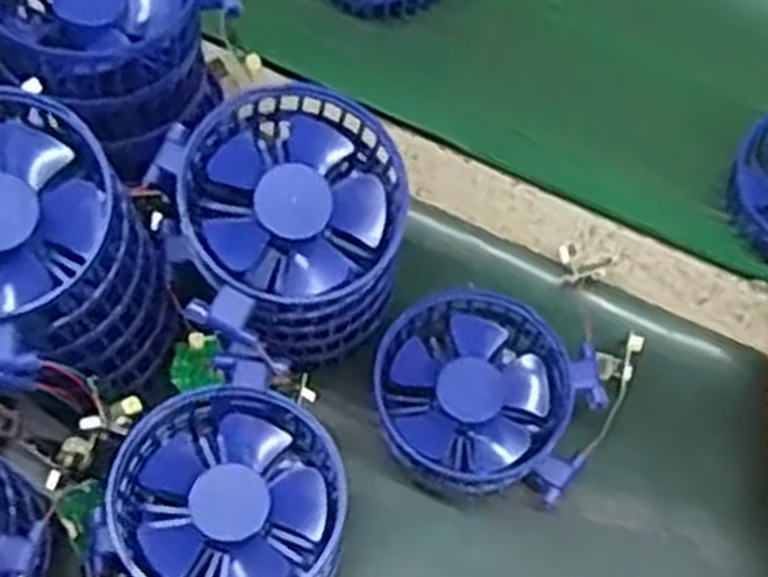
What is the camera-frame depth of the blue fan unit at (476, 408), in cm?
49.3
